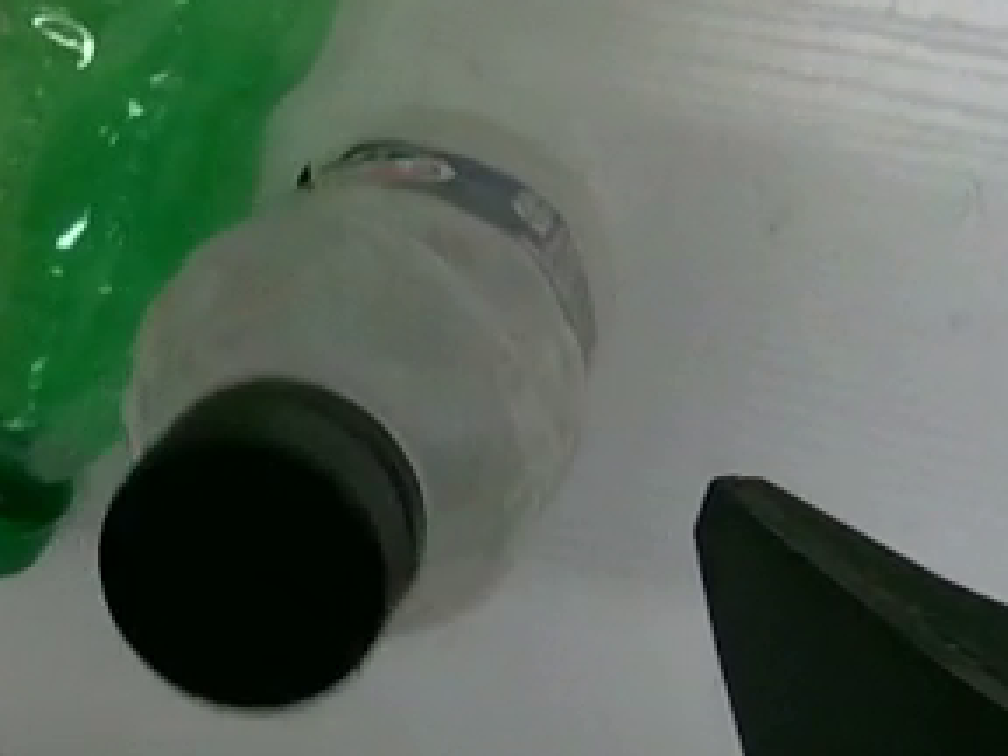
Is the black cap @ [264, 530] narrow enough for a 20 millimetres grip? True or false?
false
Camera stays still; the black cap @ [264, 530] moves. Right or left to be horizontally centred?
right
